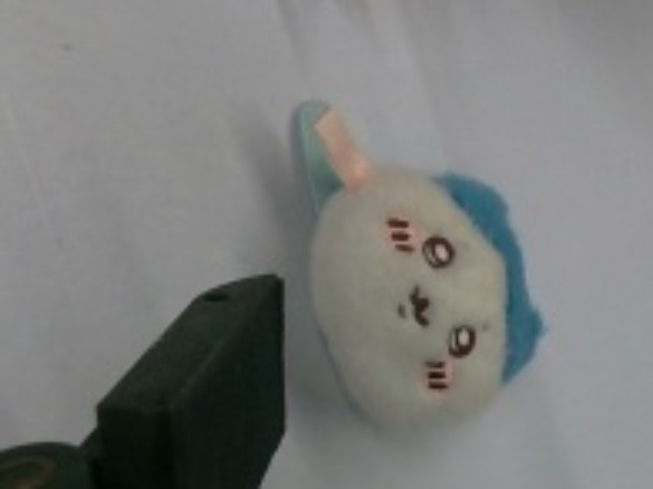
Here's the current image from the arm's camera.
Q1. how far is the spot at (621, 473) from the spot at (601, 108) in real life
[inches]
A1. 4.8 in

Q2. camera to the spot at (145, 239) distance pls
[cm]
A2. 17.3 cm

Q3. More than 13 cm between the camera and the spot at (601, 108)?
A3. yes

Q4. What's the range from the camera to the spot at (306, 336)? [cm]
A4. 18.5 cm

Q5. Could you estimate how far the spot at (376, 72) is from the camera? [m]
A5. 0.201 m

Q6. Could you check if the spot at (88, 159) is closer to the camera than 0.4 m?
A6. yes

